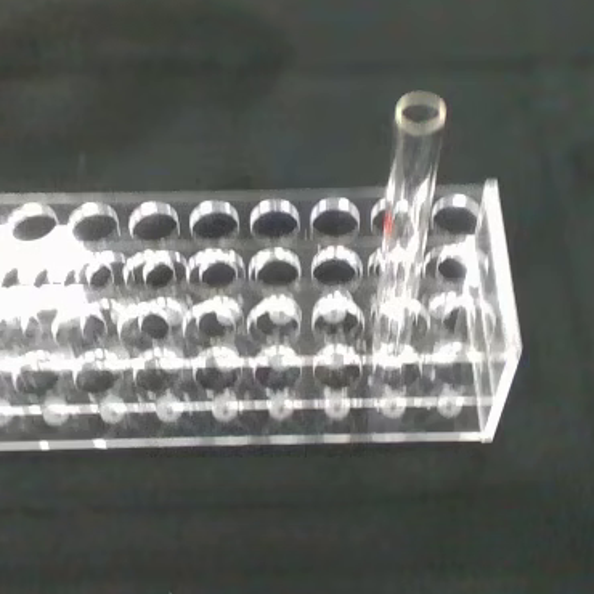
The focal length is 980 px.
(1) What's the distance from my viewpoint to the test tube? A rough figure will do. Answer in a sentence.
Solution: The depth of the test tube is 32 centimeters.
